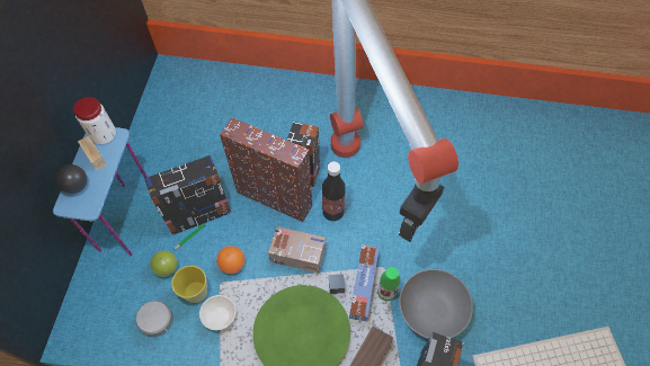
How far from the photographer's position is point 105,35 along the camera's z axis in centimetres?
148.8

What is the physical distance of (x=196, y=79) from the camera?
1.782 metres

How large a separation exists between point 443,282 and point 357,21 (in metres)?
0.678

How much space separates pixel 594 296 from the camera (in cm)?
141.0

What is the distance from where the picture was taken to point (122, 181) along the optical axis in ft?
5.140

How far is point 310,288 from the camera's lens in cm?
141.4

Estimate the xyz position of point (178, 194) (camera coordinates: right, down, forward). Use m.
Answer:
(-0.352, 0.028, 1.364)

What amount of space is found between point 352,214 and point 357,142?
219 millimetres

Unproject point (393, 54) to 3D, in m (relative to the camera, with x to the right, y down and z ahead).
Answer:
(0.136, -0.251, 1.105)

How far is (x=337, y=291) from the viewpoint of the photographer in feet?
4.608

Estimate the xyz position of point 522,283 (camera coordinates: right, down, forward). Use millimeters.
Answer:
(516, 261, 1431)

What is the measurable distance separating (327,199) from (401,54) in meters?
0.528

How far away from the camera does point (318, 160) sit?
60.98 inches

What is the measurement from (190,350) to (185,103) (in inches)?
30.00

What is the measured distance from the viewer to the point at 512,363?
4.301 feet

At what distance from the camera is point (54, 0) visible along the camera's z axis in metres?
1.254
